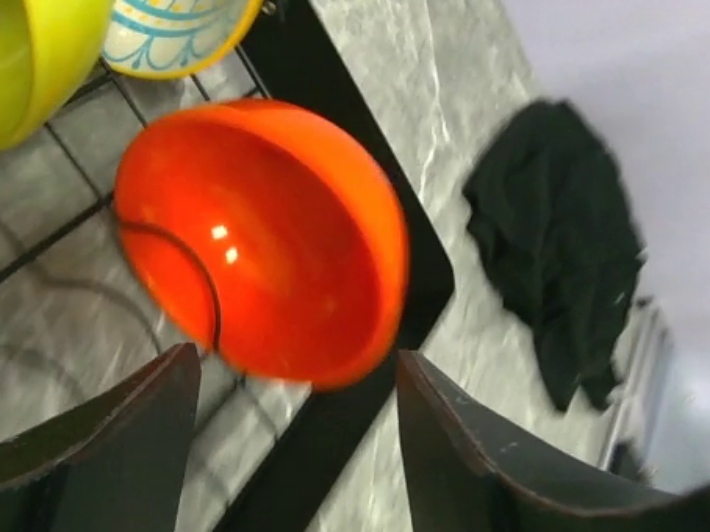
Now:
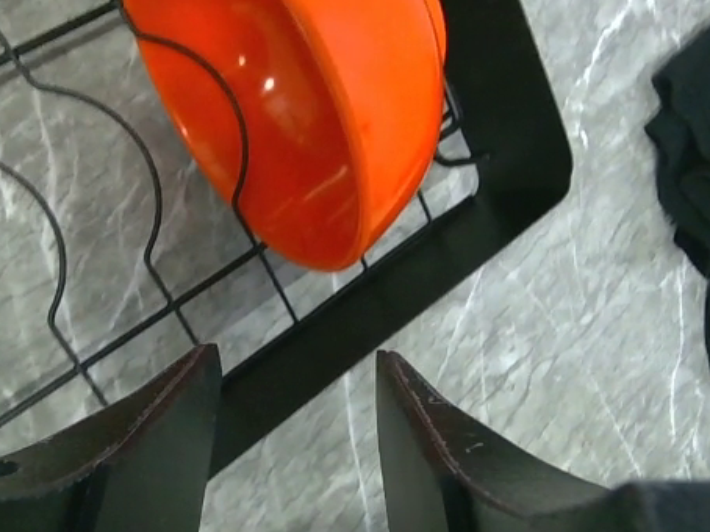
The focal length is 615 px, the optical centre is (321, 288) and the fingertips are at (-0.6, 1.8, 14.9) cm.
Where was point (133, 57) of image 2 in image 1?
[101, 240]
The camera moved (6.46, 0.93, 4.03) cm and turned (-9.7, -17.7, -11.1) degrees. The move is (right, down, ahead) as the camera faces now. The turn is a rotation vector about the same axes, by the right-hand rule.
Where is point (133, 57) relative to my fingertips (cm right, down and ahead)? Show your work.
In image 1: (101, 240)
Lens distortion: small
Without the rotation = (101, 240) rotated by (9.7, 17.7, 11.1) degrees = (318, 116)
Parallax in x = 318 − 133 = 185 px
Pixels from centre = 318 − 321 = -3 px
Depth = (focal length × move right − pixels from centre × move ahead) ÷ parallax = (615 × 6.46 − (-3) × 4.03) ÷ 185 = (3972.9 − (-12.09)) ÷ 185 = 3984.99 ÷ 185 = 21.5 cm
Right of the camera = (x − centre x) × depth ÷ focal length = (133 − 321) × 21.5 ÷ 615 = -6.6 cm
Down from the camera = (y − centre y) × depth ÷ focal length = (57 − 288) × 21.5 ÷ 615 = -8.1 cm
From the fingertips = (right, down, depth) − fingertips = (-6.6, -8.1, 21.5) − (-0.6, 1.8, 14.9) = (-6.0, -9.9, 6.6) cm
If I closed now, would that point be between the fingertips? no
